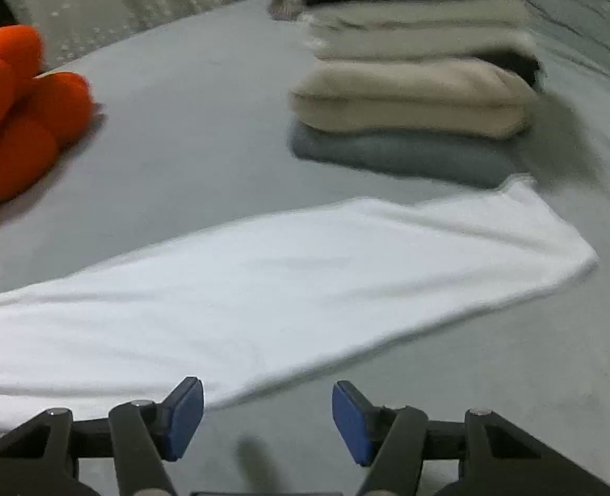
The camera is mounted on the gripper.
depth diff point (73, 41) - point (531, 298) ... 1.646 m
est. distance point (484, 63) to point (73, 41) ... 2.499 m
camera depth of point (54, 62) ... 1.912 m
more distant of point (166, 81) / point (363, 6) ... point (166, 81)
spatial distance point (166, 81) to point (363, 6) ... 0.471 m
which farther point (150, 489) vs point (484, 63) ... point (484, 63)
